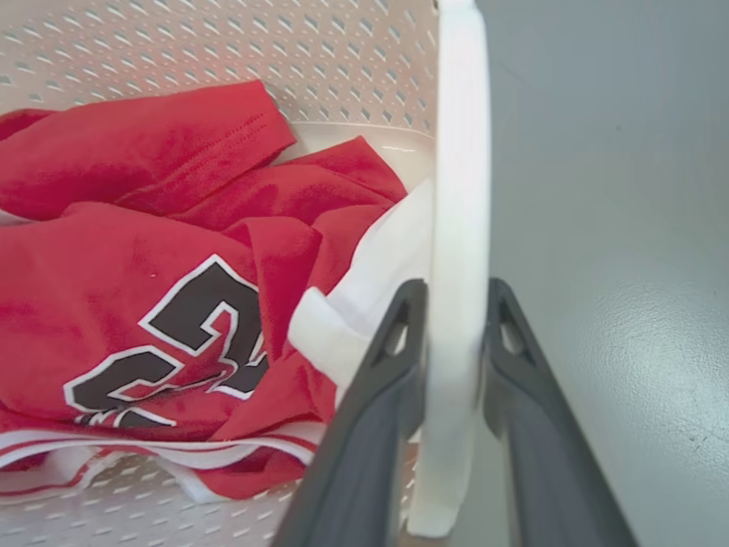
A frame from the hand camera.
Where along the depth axis is the spot at pixel (80,94), counting from the camera?
=> Measured from the camera, the spot at pixel (80,94) is 24.4 cm away.
So how far away from us is the spot at pixel (32,195) in this picture?
=> The z-distance from the camera to the spot at pixel (32,195) is 20.9 cm.
I want to know how far the spot at pixel (724,102) is from the camera.
=> Looking through the camera, the spot at pixel (724,102) is about 21.3 cm away.
If I drew a straight line from the spot at pixel (724,102) to the spot at pixel (80,94), how long would it be?
=> The estimated distance from the spot at pixel (80,94) to the spot at pixel (724,102) is 31.5 cm.
The spot at pixel (155,273) and the spot at pixel (249,210): how much farther off is the second one?
=> The camera's distance to the spot at pixel (249,210) is greater than its distance to the spot at pixel (155,273) by 3.4 cm.
Where along the depth axis is the spot at pixel (78,15), counting from the camera?
=> The camera sees the spot at pixel (78,15) at a depth of 20.7 cm.
Along the viewing direction, how far away is the spot at pixel (70,218)?
=> The distance from the camera to the spot at pixel (70,218) comes out to 19.4 cm.
Measure how far the spot at pixel (78,15) and the spot at pixel (249,210) are from each other.
=> Measured point to point, the spot at pixel (78,15) and the spot at pixel (249,210) are 10.4 cm apart.
